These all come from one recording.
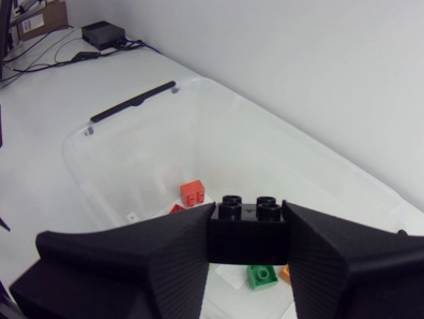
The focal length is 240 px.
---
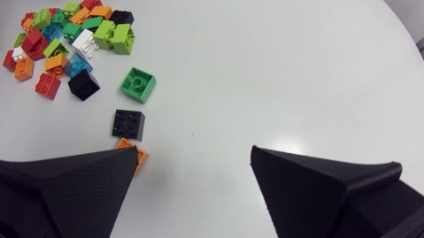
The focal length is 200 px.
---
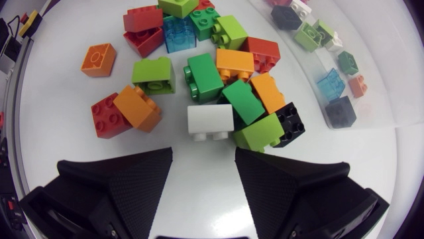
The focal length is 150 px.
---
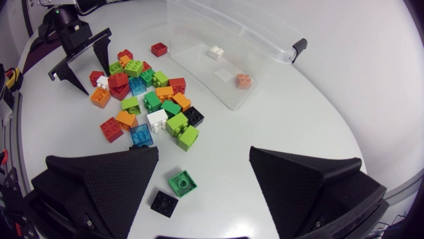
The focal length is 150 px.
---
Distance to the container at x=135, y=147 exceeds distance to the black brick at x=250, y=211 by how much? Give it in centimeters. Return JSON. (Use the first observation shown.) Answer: {"estimate_cm": 17.1}
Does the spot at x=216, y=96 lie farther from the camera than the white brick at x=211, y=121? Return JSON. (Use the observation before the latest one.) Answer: {"estimate": true}
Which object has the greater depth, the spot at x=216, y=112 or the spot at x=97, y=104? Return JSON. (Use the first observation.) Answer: {"estimate": "spot at x=97, y=104"}
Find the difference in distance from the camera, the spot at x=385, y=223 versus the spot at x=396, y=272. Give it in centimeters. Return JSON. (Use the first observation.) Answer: {"estimate_cm": 13.9}
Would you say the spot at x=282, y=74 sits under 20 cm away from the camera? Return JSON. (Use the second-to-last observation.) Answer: {"estimate": true}
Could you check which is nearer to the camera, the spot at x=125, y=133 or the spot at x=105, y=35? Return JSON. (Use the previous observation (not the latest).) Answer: {"estimate": "spot at x=125, y=133"}
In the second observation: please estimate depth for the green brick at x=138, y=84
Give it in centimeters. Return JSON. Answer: {"estimate_cm": 23.1}
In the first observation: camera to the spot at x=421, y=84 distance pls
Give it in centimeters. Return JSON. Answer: {"estimate_cm": 27.8}
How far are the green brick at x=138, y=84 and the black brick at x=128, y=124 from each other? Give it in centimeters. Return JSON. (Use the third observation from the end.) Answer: {"estimate_cm": 5.3}
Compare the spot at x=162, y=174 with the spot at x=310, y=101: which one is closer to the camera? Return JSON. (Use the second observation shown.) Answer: {"estimate": "spot at x=162, y=174"}
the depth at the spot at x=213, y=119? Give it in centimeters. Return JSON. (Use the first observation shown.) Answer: {"estimate_cm": 29.4}
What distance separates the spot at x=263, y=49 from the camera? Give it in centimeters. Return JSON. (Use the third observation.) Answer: {"estimate_cm": 12.0}
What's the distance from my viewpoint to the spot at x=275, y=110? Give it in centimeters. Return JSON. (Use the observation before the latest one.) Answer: {"estimate_cm": 10.8}
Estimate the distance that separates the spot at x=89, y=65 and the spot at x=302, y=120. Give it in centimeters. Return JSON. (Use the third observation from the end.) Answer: {"estimate_cm": 29.3}
